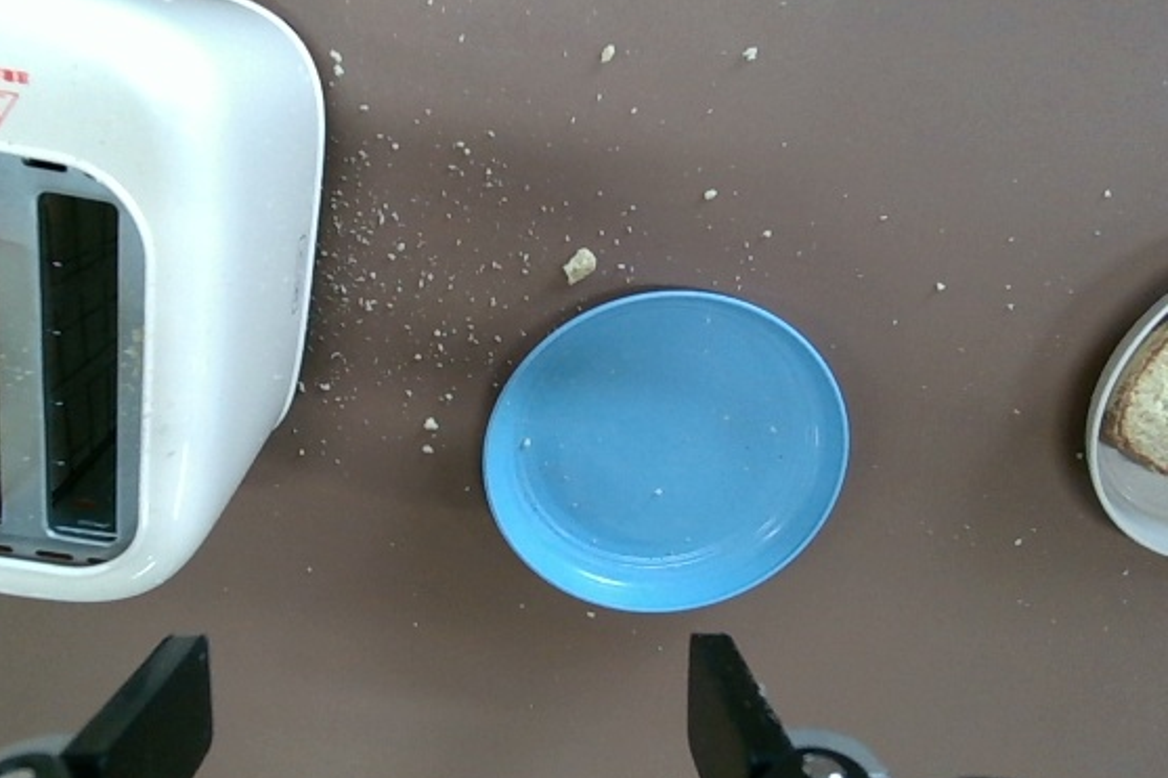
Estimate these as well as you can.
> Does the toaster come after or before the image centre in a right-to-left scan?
After.
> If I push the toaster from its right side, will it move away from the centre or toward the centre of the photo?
Away from the centre.
